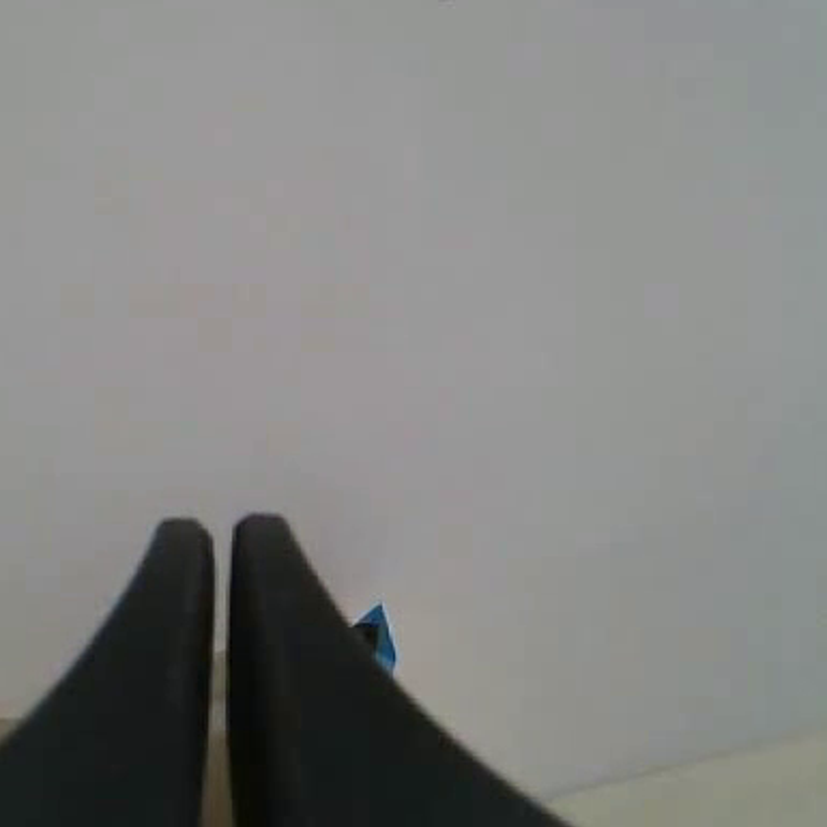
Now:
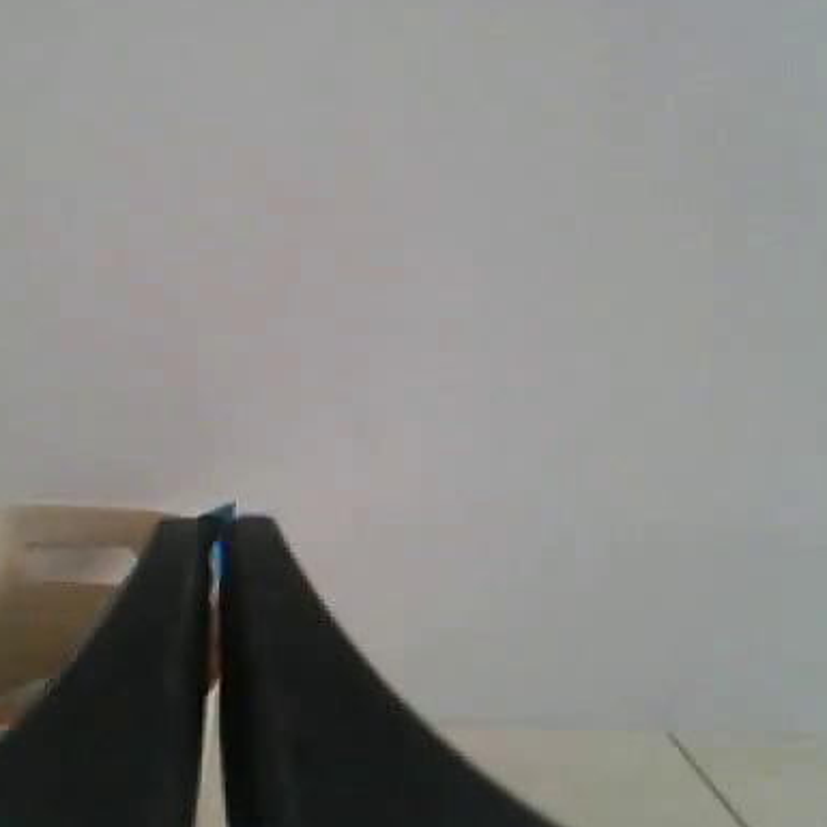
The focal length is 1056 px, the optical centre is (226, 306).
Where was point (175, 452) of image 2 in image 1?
[309, 549]
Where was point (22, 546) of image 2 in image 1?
hidden
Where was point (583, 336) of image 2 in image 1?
[678, 315]
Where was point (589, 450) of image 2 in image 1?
[726, 427]
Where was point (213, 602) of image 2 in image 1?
on the gripper
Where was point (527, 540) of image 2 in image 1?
[694, 536]
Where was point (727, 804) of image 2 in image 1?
out of view
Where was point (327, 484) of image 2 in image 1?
[469, 538]
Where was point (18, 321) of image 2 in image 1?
[121, 467]
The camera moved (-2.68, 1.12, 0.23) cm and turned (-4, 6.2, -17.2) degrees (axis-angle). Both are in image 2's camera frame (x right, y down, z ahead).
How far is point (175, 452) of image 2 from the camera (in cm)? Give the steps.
In image 1: (309, 549)
Lens distortion: small
With the camera's turn undone = (309, 549) rotated by (4, -6.2, 17.2) degrees = (132, 470)
Parallax in x = 132 - 175 = -43 px
Pixels from centre = 132 - 226 = -94 px
Depth = (focal length * move right - pixels from centre * move ahead) / parallax = (1056 * (-2.68) - (-94) * 0.23) / (-43) = (-2830.08 - (-21.62)) / (-43) = -2808.46 / (-43) = 65.3 cm
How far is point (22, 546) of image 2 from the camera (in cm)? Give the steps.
In image 1: hidden, so can't triangulate
Estimated depth ≈ 66.2 cm
